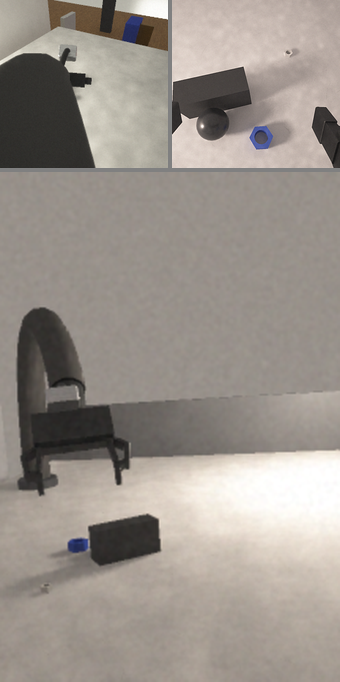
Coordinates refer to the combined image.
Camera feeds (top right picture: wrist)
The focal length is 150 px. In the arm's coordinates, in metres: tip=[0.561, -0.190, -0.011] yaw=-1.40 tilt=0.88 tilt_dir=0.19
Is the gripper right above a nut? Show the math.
Nut: at (262, 130)
Going straight down, the gripper lands at: (252, 134)
Gap right in the image ≈ 0.013 m
Gap up in the image ≈ 0.005 m
Image right, in the arm's axes = (cos(yaw), sin(yaw)) = (cos(-1.40), sin(-1.40)) = (0.170, -0.985)
Image up, in the arm's axes = (-sin(yaw), cos(yaw)) = (0.985, 0.170)
Move = gap right × image right + gap up × image up = 0.013 × (0.170, -0.985) + 0.005 × (0.985, 0.170) = (0.007, -0.012) m
New position = tip + move = (0.561, -0.190) + (0.007, -0.012) = (0.568, -0.202) m
Distance to move = √(0.007² + (-0.012)²) = 0.014 m
Lined up (within 0.02 m)? 0.014 < 0.02, so yes
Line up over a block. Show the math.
Block: at (212, 92)
Going straight down, the gripper lands at: (252, 134)
Gap right in the image ≈ -0.048 m
Gap up in the image ≈ 0.041 m
Image right, in the arm's axes = (cos(yaw), sin(yaw)) = (cos(-1.40), sin(-1.40)) = (0.170, -0.985)
Image up, in the arm's axes = (-sin(yaw), cos(yaw)) = (0.985, 0.170)
Move = gap right × image right + gap up × image up = -0.048 × (0.170, -0.985) + 0.041 × (0.985, 0.170) = (0.032, 0.054) m
New position = tip + move = (0.561, -0.190) + (0.032, 0.054) = (0.593, -0.136) m
Distance to move = √(0.032² + 0.054²) = 0.063 m
Lined up already (within 0.02 m)? 0.063 ≥ 0.02, so no
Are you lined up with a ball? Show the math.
Ball: at (212, 124)
Going straight down, the gripper lands at: (252, 134)
Gap right in the image ≈ -0.044 m
Gap up in the image ≈ 0.005 m
Image right, in the arm's axes = (cos(yaw), sin(yaw)) = (cos(-1.40), sin(-1.40)) = (0.170, -0.985)
Image up, in the arm's axes = (-sin(yaw), cos(yaw)) = (0.985, 0.170)
Move = gap right × image right + gap up × image up = -0.044 × (0.170, -0.985) + 0.005 × (0.985, 0.170) = (-0.003, 0.044) m
New position = tip + move = (0.561, -0.190) + (-0.003, 0.044) = (0.558, -0.146) m
Distance to move = √((-0.003)² + 0.044²) = 0.044 m
Lined up (within 0.02 m)? 0.044 ≥ 0.02, so no
